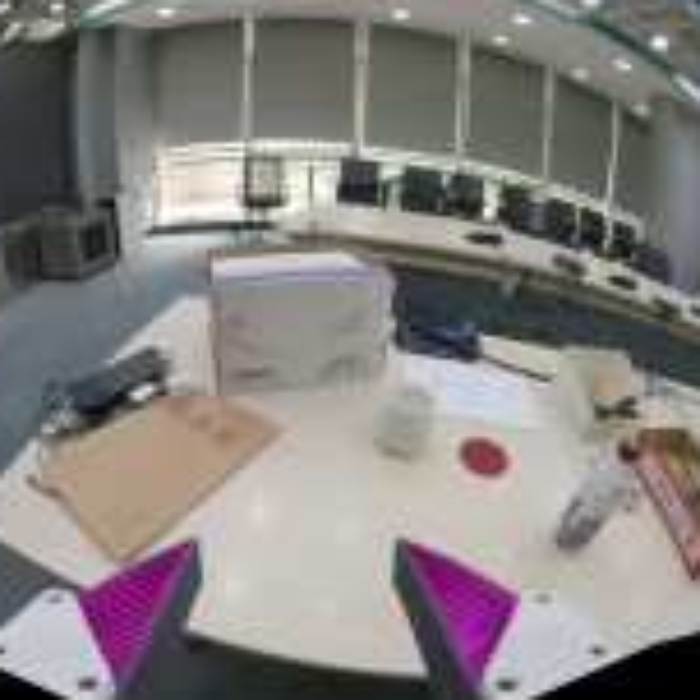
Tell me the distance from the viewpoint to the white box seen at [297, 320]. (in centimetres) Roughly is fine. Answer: The white box seen at [297, 320] sits about 67 cm away.
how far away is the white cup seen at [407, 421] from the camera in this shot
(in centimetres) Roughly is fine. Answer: Roughly 58 cm.
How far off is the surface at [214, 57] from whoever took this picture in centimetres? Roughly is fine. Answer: I'd estimate 390 cm.
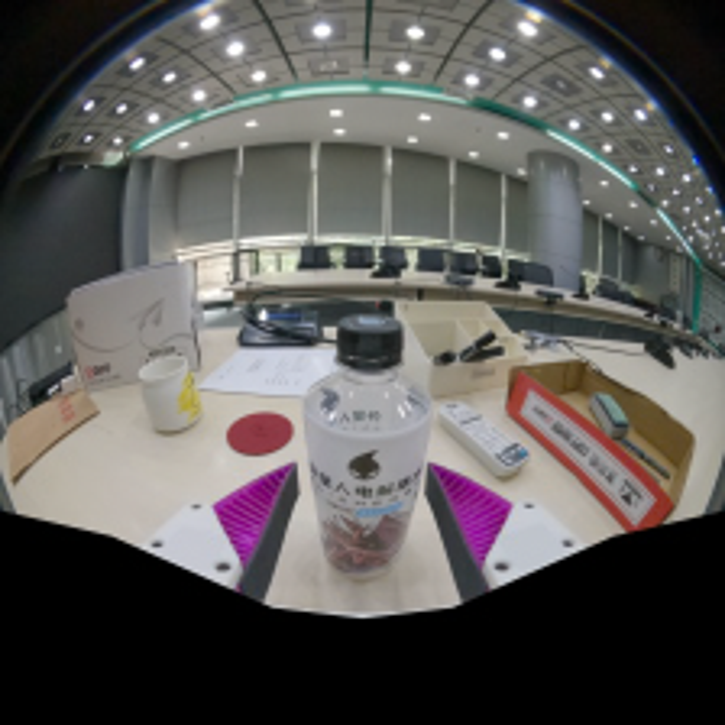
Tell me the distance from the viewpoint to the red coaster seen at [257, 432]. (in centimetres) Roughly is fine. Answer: The red coaster seen at [257, 432] sits about 34 cm away.
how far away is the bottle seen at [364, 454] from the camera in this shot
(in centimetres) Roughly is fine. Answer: Roughly 12 cm.
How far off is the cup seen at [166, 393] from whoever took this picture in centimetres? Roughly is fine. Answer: I'd estimate 30 cm.
